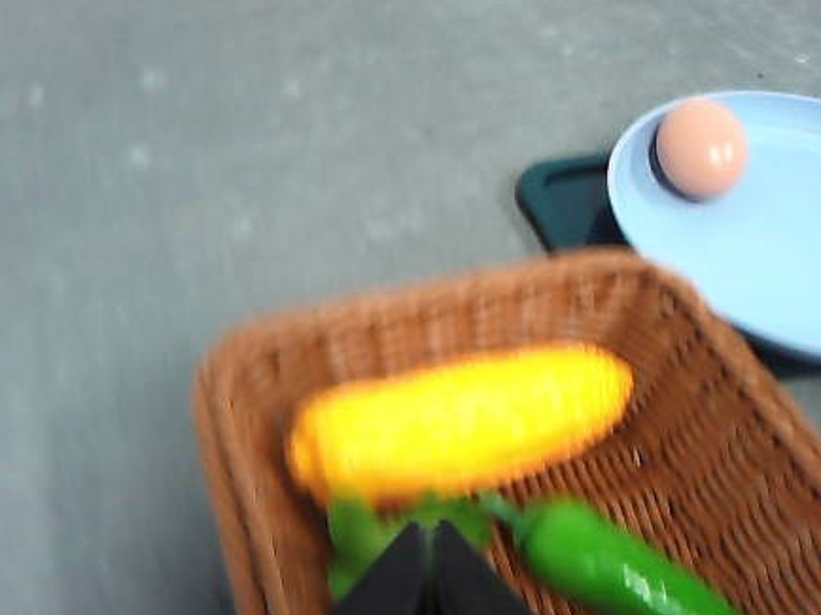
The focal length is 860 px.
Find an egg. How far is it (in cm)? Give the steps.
Position in the image: (700, 146)
Endpoints: (671, 108), (731, 188)
Size in pixels = sqrt((731 - 671)**2 + (188 - 108)**2) = 100 px
Real size ~ 5.4 cm
Depth = focal length * real size / size in pixels = 860 * 5.4 / 100 = 46.4 cm
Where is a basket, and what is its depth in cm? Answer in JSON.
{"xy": [757, 453], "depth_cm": 30.6}
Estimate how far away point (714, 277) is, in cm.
43.3
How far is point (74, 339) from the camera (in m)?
0.383
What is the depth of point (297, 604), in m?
0.249
